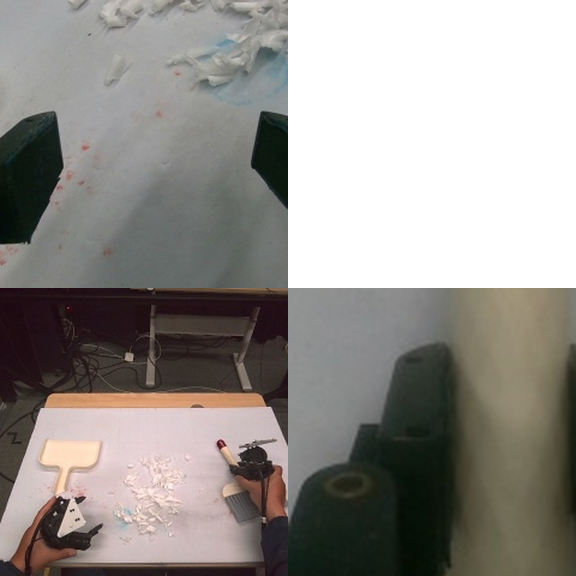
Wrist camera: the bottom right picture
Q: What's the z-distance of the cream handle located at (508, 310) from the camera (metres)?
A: 0.090 metres
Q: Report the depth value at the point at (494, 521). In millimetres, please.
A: 84 millimetres
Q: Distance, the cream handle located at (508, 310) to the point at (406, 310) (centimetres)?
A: 3.4 centimetres
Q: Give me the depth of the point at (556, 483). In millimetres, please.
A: 87 millimetres
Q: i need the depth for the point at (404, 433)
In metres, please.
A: 0.074 metres
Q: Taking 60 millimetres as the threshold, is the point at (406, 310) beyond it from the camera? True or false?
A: true
